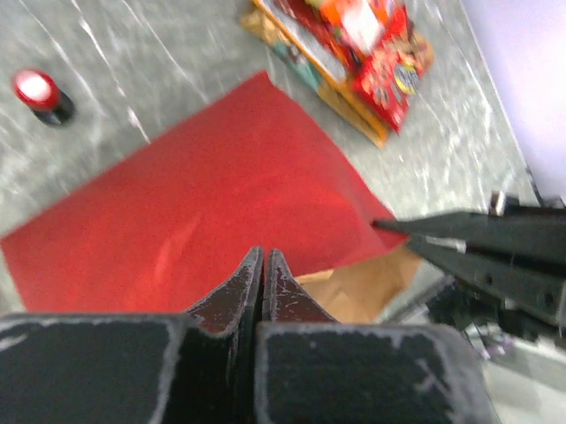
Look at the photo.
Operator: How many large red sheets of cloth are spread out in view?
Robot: There is one large red sheet of cloth.
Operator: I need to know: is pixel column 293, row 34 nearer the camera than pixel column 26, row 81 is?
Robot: no
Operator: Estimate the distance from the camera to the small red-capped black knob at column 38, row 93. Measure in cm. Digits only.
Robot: 32.9
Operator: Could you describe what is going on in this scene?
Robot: A dark gripper reaches over a grey, marble-like surface where a red cloth-like sheet is spread out, and another dark gripper-like arm on the right meets its edge. A box of colourful packets sits near the top, and a small dark object with a red top is at the upper left.
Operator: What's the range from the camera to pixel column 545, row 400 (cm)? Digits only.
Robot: 91.9
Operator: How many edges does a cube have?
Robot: Twelve edges
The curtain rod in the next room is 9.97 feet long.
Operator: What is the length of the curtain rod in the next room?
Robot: The curtain rod in the next room is 9.97 feet long.
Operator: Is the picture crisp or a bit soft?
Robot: A bit soft and blurry
